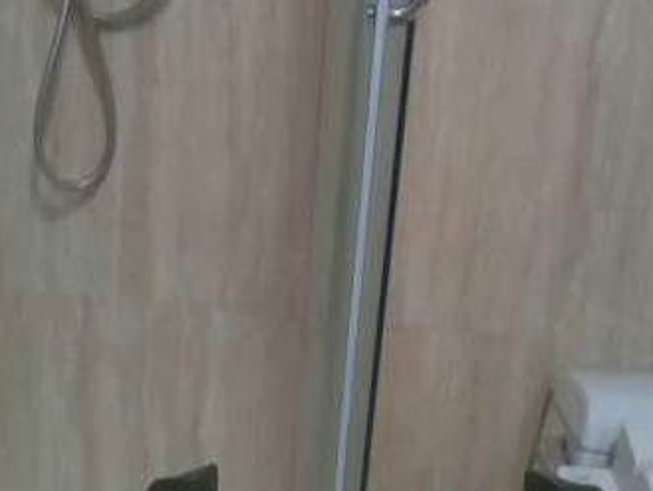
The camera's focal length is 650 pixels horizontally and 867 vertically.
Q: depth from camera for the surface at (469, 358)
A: Around 120.4 centimeters
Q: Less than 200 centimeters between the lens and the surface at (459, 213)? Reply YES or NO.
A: YES
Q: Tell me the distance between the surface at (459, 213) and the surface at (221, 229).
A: Around 41.8 centimeters
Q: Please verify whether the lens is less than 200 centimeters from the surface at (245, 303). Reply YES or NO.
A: YES
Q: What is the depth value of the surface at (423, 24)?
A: Around 105.2 centimeters
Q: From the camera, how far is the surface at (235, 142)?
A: Around 109.1 centimeters
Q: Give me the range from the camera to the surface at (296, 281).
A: Around 114.6 centimeters
